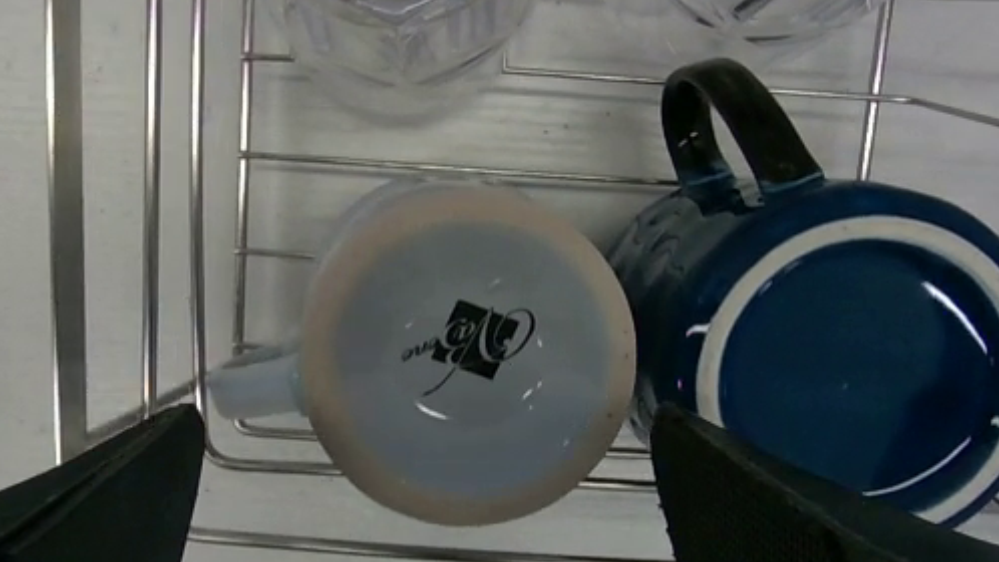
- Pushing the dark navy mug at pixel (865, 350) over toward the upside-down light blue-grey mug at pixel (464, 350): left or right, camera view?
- Left.
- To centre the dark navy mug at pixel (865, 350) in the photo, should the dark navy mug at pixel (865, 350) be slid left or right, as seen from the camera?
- Left.
